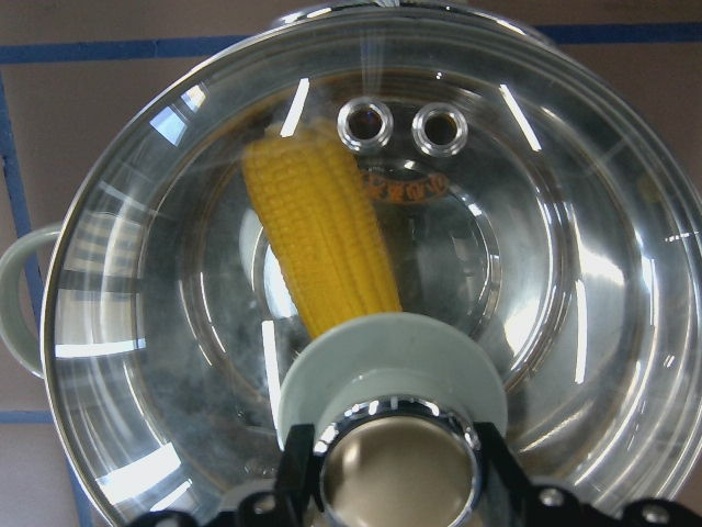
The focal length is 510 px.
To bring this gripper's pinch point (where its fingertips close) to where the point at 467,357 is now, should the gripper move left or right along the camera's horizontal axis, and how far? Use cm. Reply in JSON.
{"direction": "right", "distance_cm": 2.2}

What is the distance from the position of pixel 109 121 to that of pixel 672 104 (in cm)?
32.6

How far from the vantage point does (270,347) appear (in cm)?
28.8

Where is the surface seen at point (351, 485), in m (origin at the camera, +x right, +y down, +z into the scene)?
(-0.002, 0.058, 0.131)

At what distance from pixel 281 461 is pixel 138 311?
0.11 m

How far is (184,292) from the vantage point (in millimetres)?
251

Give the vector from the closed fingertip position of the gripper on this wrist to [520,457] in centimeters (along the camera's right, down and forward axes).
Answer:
(6.5, 3.2, 7.6)

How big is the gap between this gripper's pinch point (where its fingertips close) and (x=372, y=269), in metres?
0.09

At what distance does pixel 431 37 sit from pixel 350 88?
0.04 metres

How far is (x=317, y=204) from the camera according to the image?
0.21m

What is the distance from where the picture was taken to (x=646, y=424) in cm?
20.0

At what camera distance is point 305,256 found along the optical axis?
0.723 ft

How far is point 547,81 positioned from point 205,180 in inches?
5.12

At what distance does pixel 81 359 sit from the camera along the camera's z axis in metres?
0.20

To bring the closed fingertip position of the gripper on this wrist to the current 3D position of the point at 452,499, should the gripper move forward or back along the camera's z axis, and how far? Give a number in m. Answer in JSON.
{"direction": "back", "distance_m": 0.029}

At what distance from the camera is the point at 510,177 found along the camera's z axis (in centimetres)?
24.2

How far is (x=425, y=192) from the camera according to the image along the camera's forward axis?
265 millimetres

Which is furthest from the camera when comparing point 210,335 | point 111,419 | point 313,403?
point 210,335

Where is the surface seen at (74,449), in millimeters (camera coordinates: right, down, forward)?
(-105, 70, 187)

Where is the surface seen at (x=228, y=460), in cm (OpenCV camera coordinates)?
(-6.0, 9.3, 23.6)

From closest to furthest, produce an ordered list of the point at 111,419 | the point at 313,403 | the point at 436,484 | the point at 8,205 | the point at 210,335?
the point at 436,484 < the point at 313,403 < the point at 111,419 < the point at 210,335 < the point at 8,205

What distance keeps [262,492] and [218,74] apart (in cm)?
12.4

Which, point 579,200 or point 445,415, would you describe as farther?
point 579,200

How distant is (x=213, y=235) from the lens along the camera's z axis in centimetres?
24.9

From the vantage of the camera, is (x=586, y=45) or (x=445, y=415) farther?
(x=586, y=45)

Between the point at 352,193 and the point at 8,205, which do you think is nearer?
the point at 352,193
